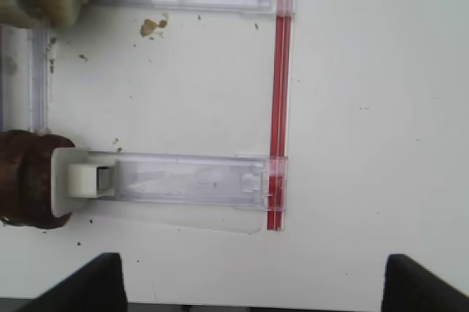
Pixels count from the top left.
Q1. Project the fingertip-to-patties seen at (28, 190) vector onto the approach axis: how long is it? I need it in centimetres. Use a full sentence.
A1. To be level with the patties seen at (28, 190), the gripper must still advance 9.3 cm.

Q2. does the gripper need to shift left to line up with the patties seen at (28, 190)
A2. yep

